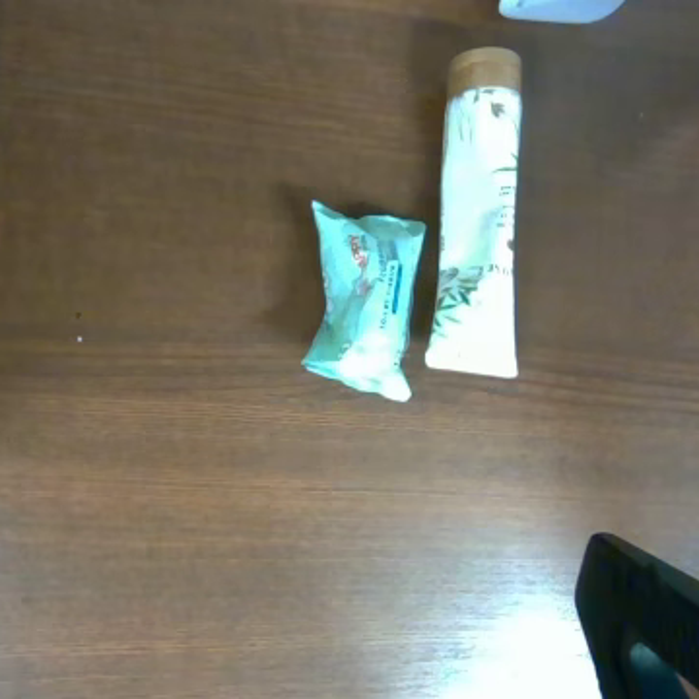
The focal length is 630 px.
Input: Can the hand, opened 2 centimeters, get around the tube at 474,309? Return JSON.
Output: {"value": false}
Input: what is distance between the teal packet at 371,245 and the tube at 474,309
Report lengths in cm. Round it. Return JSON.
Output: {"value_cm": 8}
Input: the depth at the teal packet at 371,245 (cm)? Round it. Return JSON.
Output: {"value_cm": 40}
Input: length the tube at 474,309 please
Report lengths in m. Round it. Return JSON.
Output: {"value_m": 0.22}
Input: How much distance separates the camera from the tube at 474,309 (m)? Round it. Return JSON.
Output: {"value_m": 0.40}
